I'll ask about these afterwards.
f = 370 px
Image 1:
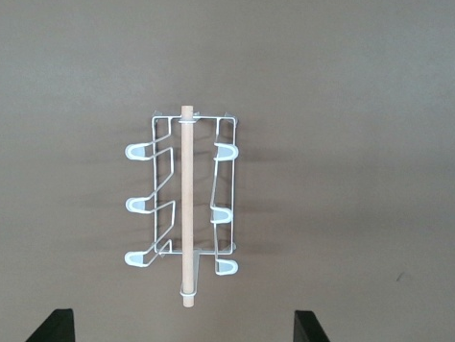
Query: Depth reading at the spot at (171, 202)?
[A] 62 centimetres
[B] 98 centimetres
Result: A
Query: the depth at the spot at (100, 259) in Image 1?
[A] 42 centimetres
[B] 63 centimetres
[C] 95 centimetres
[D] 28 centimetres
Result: B
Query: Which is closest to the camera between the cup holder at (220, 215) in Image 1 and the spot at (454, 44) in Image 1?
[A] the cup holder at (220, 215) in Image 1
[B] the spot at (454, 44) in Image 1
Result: A
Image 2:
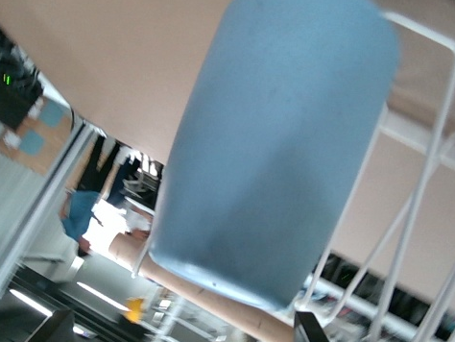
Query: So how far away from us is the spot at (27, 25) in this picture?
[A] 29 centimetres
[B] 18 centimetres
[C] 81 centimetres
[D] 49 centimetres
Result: D
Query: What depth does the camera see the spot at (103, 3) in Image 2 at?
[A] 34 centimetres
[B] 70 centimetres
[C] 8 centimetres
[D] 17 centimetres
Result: A
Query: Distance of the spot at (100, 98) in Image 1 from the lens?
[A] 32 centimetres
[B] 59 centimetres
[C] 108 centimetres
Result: B
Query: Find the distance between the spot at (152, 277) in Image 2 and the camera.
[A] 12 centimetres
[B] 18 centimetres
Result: B
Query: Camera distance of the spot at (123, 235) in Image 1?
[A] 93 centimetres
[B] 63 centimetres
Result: B
